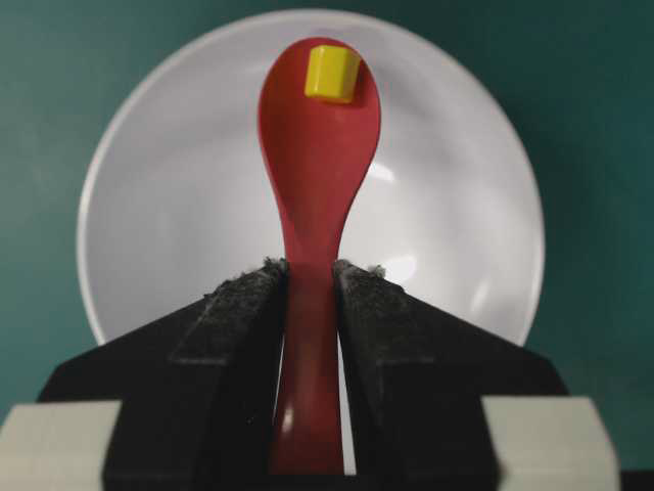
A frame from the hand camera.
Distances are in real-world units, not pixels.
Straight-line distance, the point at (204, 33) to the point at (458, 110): 12.2 centimeters.
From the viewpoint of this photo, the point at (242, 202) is 26.5 centimeters away.
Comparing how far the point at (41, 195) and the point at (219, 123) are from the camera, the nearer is the point at (219, 123).
